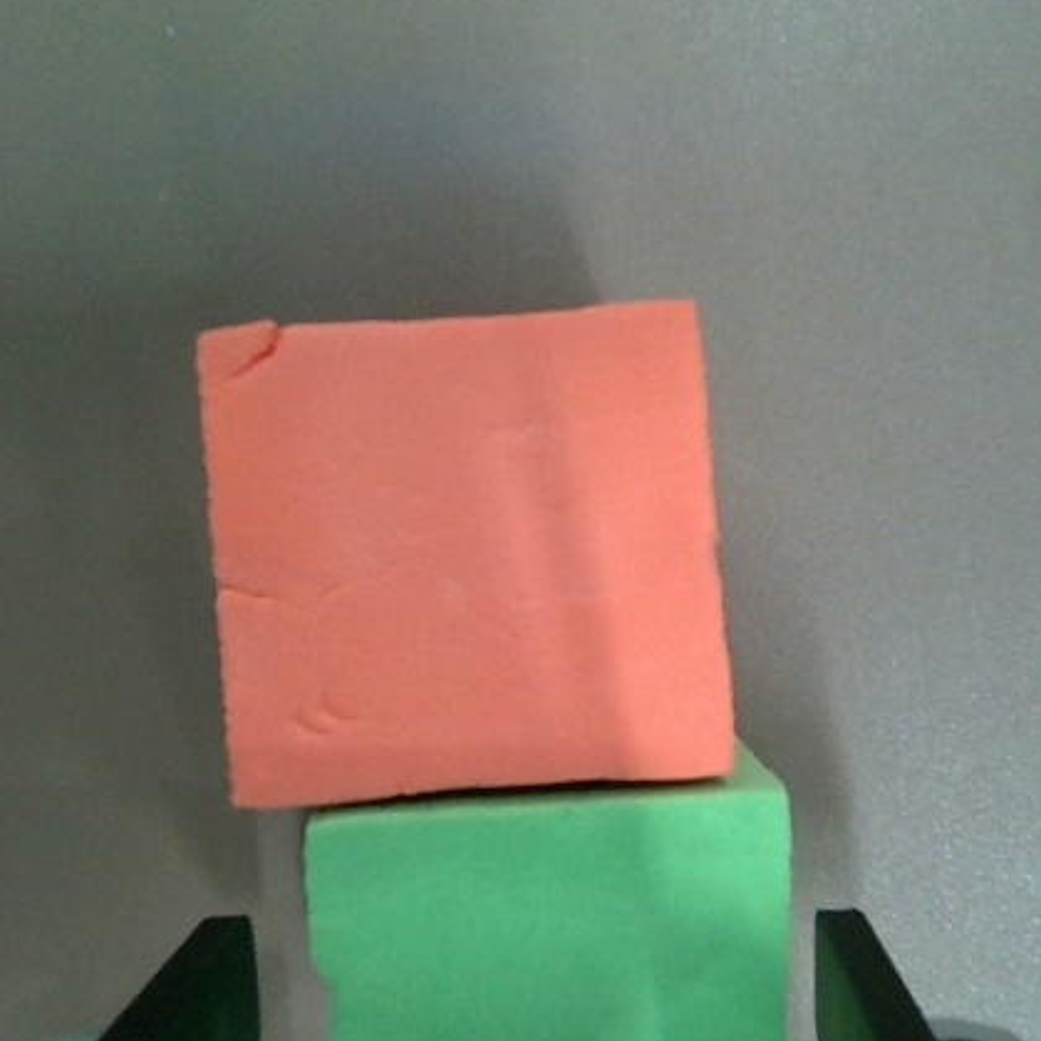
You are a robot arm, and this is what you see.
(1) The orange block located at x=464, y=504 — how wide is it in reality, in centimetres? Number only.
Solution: 5.9
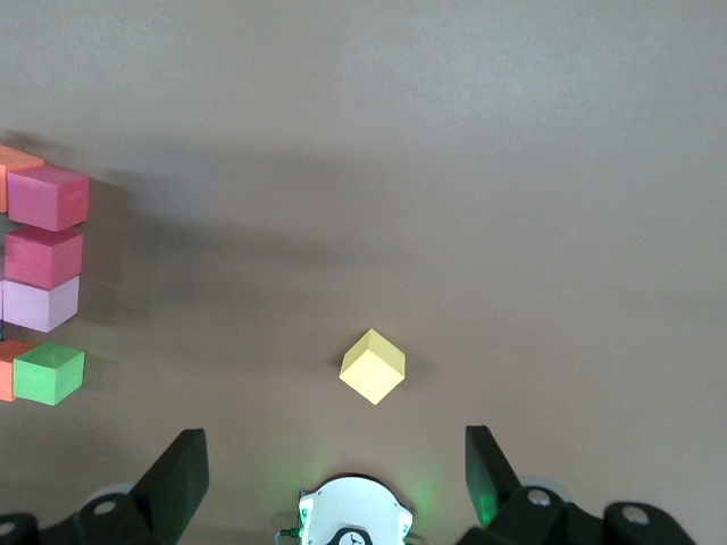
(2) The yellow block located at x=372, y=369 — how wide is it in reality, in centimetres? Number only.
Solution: 8.1
